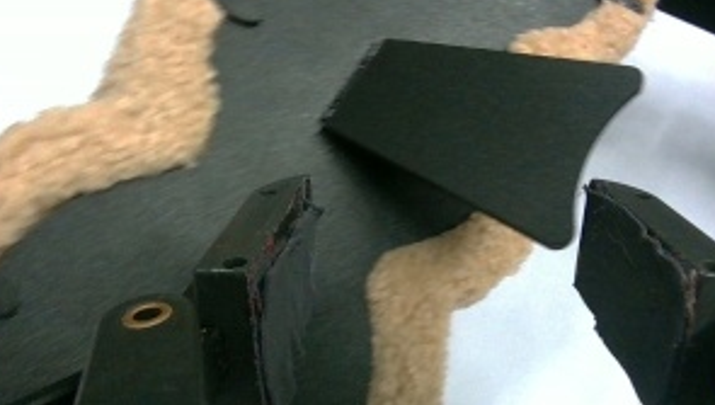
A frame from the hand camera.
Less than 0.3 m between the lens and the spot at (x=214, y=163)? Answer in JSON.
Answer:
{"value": true}
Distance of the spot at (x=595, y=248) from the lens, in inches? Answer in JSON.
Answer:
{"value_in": 3.6}
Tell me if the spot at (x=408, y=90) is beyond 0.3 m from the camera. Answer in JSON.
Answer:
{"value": false}
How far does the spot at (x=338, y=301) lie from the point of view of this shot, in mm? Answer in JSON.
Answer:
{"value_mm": 137}
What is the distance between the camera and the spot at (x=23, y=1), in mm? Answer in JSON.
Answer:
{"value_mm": 307}
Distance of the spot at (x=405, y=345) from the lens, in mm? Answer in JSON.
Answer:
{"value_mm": 139}
